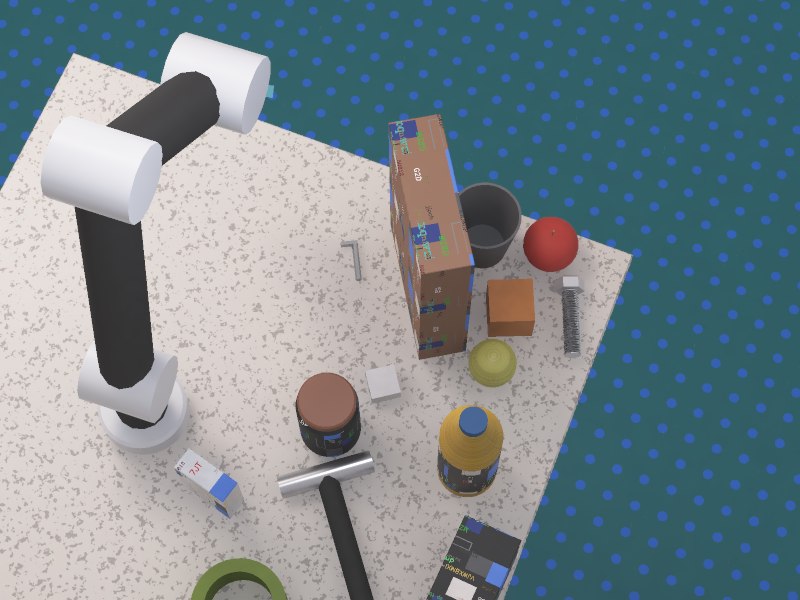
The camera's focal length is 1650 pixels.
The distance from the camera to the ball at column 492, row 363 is 1.90 m.
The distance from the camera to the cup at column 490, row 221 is 2.00 m.
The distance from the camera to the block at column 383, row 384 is 1.93 m.
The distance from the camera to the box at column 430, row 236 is 1.71 m.
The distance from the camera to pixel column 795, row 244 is 3.03 m.
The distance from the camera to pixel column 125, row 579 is 1.86 m.
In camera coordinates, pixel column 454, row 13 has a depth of 3.20 m.
